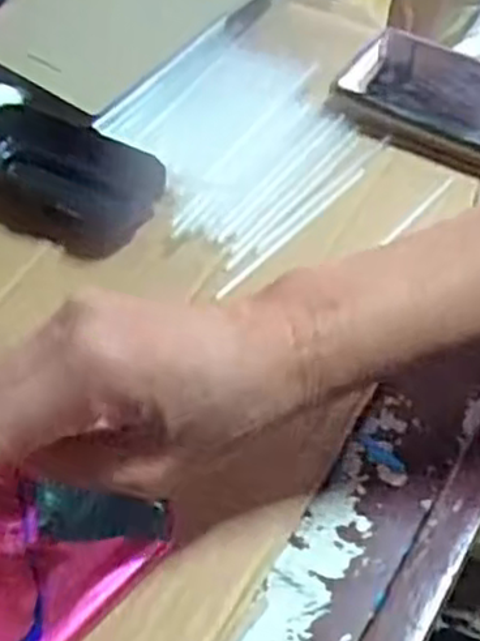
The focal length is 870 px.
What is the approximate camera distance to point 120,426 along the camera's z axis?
0.996ft

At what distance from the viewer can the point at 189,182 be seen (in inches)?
18.50

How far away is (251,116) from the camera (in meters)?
0.508

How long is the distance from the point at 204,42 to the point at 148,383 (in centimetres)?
32.0

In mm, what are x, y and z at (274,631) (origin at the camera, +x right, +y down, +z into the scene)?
(14, 122, 337)

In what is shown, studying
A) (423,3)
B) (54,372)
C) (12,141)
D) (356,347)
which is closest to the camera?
(54,372)

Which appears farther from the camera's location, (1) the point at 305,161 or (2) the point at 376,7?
(2) the point at 376,7

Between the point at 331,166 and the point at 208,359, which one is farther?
the point at 331,166

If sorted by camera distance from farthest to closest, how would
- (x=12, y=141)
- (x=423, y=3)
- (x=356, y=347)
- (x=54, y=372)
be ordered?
(x=423, y=3)
(x=12, y=141)
(x=356, y=347)
(x=54, y=372)

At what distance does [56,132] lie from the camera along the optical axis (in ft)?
1.604

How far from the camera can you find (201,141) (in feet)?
1.588

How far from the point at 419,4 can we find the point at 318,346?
0.607 metres

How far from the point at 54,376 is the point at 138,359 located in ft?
0.092

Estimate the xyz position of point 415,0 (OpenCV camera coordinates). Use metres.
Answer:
(0.156, -0.285, 0.823)

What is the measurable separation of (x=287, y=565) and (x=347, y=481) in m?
0.049

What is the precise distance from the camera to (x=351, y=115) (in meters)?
0.514

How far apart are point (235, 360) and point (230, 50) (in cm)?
29.7

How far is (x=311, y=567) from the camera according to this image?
14.00 inches

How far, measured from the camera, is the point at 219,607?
33.9cm

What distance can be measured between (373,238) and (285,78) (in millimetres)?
109

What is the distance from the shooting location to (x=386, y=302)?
12.57 inches

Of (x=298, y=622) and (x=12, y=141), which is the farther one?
(x=12, y=141)

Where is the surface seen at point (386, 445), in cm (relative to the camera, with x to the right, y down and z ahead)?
(6.6, 5.6, 39.3)
